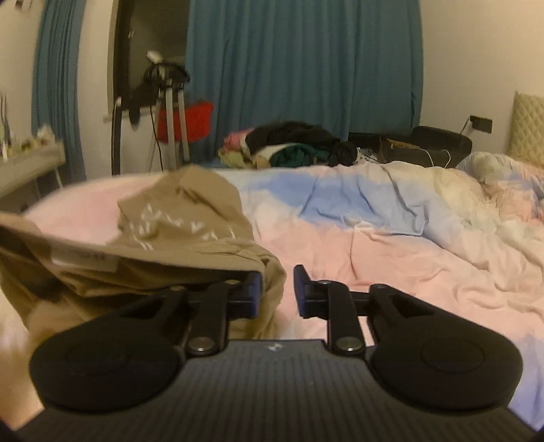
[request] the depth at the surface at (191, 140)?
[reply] About 4.1 feet.
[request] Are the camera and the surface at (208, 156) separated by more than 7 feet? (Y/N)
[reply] N.
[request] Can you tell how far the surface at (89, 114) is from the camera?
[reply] About 4.6 feet.
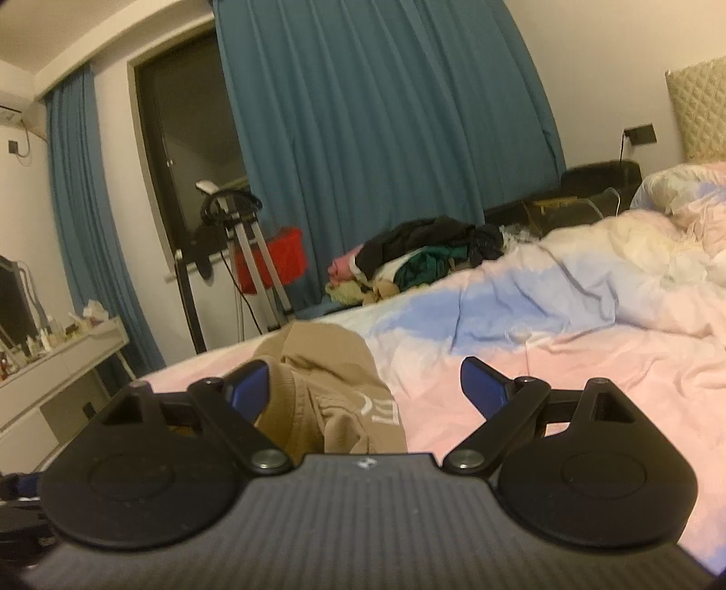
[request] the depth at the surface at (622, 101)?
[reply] About 3.5 feet.
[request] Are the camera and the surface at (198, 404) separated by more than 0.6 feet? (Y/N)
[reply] N.
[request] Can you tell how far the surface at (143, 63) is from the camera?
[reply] About 4.7 feet.
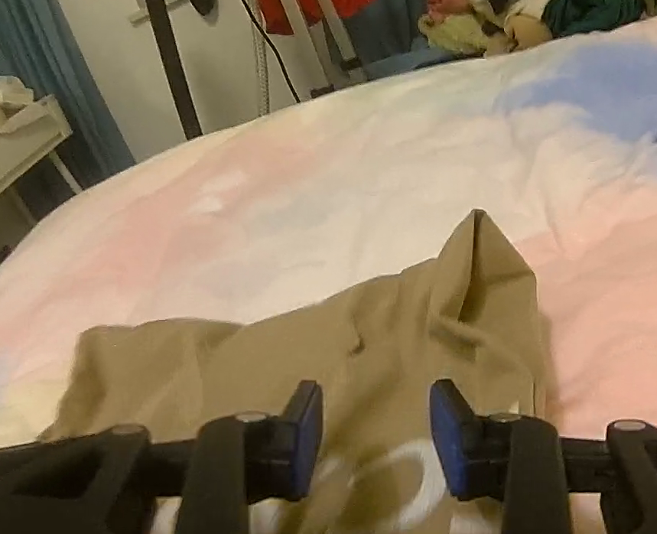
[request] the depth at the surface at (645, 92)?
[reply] About 1.2 feet.
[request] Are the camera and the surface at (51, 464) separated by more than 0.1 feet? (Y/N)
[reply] Y.
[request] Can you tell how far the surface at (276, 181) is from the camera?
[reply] About 1.5 feet.
